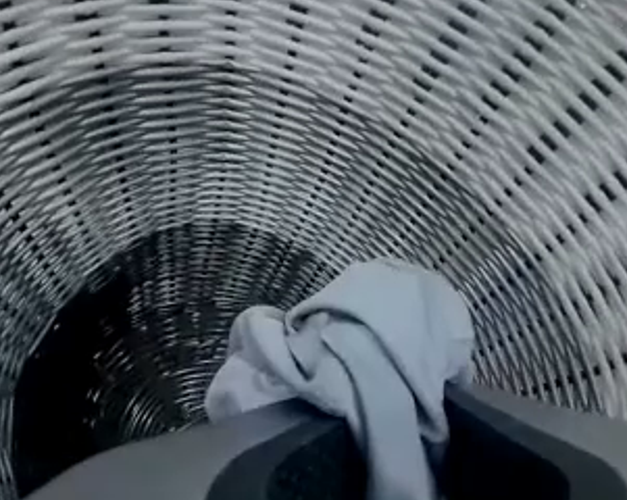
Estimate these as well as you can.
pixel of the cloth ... (367, 371)
